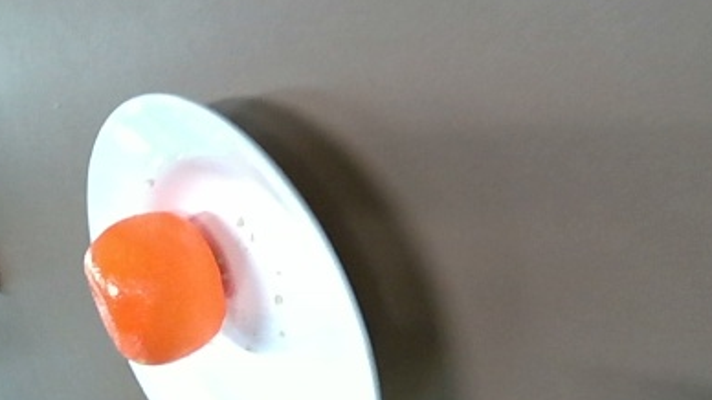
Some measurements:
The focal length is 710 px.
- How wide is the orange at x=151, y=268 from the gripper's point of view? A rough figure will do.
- Roughly 5cm
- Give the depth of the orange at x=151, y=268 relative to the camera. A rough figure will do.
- Roughly 31cm
